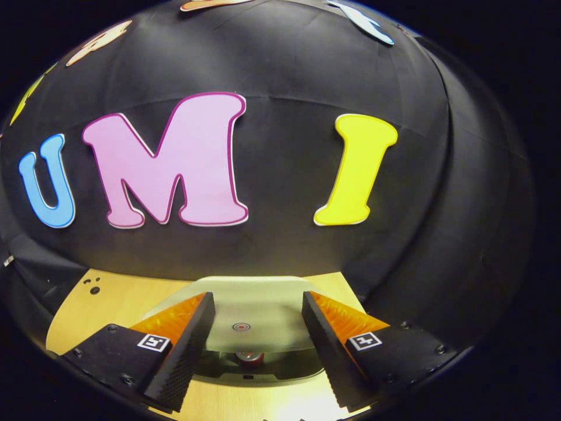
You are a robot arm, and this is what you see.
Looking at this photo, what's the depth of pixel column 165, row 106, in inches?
9.0 in from the camera.
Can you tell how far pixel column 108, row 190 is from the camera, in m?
That's 0.276 m.
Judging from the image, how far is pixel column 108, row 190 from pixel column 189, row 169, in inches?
About 8.1 in, straight-line.
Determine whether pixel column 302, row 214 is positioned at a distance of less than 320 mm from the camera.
No.
